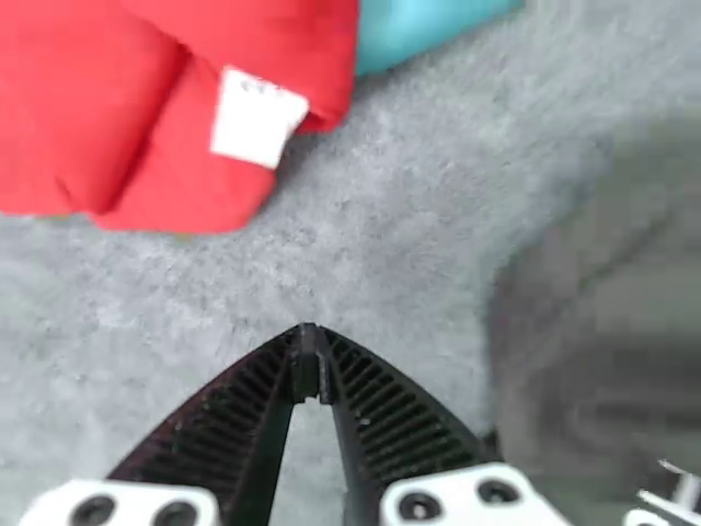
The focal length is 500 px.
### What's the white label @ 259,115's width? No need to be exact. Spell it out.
sixteen millimetres

